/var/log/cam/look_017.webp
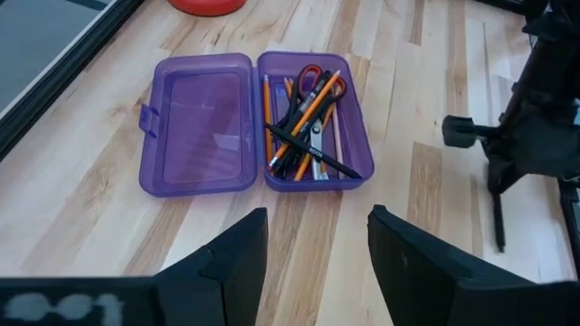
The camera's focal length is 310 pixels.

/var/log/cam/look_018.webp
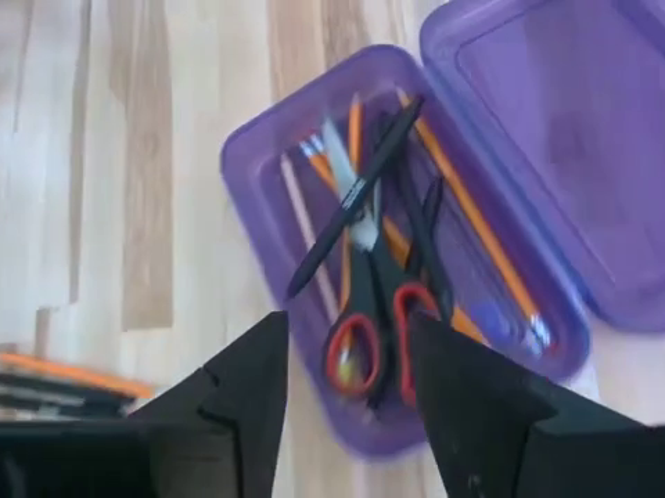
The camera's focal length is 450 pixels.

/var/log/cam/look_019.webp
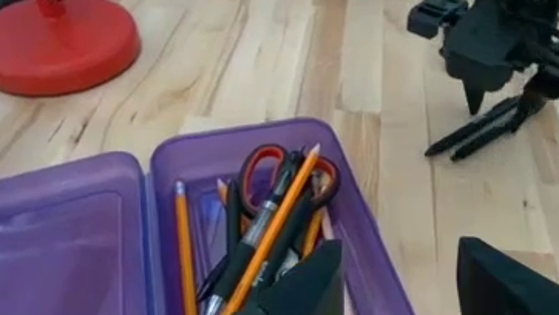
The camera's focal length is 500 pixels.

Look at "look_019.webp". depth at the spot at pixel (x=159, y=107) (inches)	18.9
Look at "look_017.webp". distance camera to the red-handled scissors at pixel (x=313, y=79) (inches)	18.4
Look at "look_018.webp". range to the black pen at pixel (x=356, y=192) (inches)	10.7
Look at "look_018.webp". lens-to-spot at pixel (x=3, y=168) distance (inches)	15.8
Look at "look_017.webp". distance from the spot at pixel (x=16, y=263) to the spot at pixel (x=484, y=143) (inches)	21.6
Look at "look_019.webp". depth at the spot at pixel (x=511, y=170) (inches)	16.2
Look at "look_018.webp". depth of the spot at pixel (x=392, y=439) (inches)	9.3
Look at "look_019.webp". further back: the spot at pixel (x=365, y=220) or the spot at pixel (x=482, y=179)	spot at pixel (x=482, y=179)
